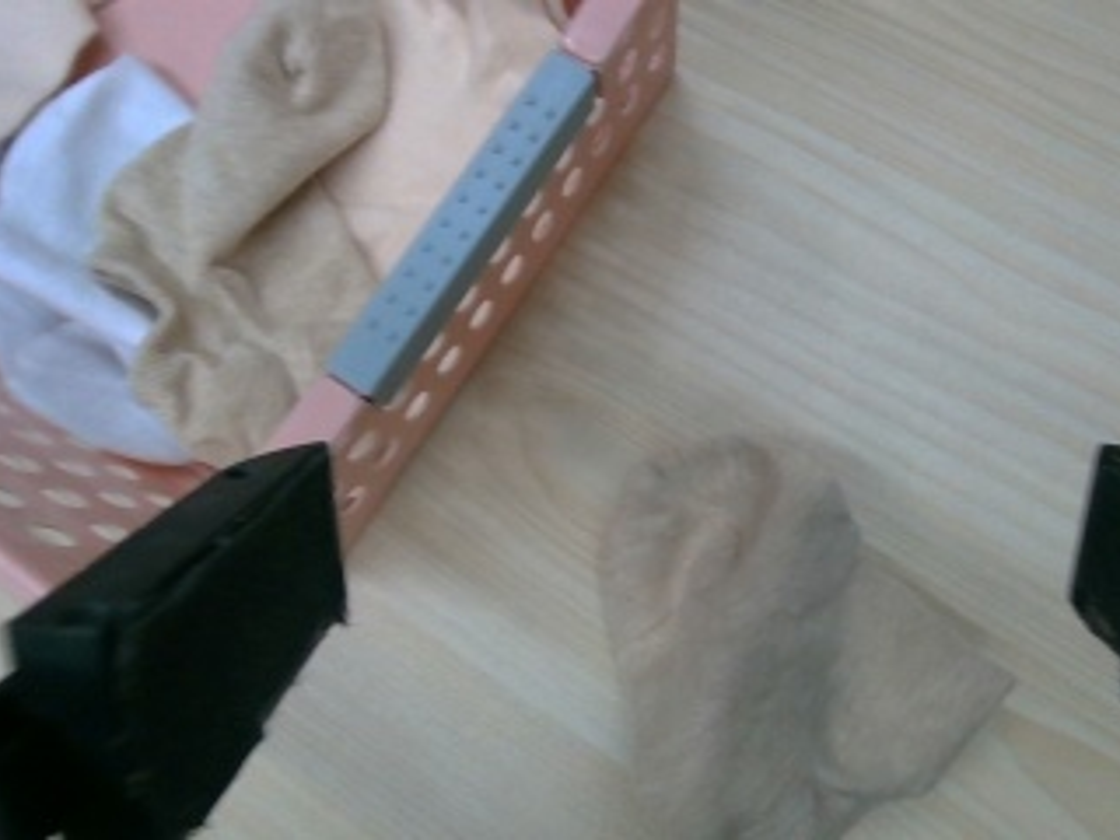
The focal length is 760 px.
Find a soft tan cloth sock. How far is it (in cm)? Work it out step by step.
Location: (813, 691)
Edge pixels: (634, 763), (860, 559)
Size in the image = √((860 - 634)² + (763 - 559)²) = 304 px
Real size ≈ 8.2 cm
Depth = focal length · real size / size in the image = 760 · 8.2 / 304 = 20.5 cm
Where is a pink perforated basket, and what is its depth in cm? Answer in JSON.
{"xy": [29, 498], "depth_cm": 16.4}
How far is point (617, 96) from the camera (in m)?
0.203
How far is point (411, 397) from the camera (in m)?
0.190
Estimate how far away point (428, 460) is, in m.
0.223
